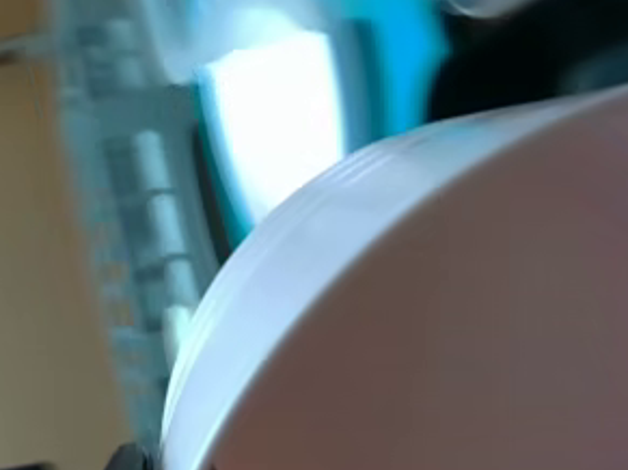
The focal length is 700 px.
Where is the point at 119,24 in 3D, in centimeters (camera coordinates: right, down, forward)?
(-15.7, -17.1, 54.8)

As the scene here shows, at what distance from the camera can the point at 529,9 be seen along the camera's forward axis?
215 millimetres

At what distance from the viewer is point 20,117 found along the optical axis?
1.093 metres

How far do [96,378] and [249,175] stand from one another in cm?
77.2

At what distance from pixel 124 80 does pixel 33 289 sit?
2.142 ft

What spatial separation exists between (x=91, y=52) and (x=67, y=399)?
721 mm

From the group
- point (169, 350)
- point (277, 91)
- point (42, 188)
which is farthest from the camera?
point (42, 188)

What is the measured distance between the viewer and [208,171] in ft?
1.813

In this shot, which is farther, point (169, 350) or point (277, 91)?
point (169, 350)

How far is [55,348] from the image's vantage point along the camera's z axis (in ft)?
3.557

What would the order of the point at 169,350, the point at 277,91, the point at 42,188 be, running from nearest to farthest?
the point at 277,91, the point at 169,350, the point at 42,188

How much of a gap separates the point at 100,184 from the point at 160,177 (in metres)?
0.048

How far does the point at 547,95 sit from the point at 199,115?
14.99 inches

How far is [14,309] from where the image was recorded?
1067mm

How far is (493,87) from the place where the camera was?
0.232 metres

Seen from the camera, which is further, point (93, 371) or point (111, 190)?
point (93, 371)

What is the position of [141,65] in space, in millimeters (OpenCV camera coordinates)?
(-139, -137, 549)

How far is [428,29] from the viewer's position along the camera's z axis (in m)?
0.261

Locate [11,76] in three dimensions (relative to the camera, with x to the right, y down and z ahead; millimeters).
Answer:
(-500, -266, 1092)

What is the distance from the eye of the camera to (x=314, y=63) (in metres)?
0.341

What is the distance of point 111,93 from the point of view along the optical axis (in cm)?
54.0

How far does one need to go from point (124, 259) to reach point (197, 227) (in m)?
0.063
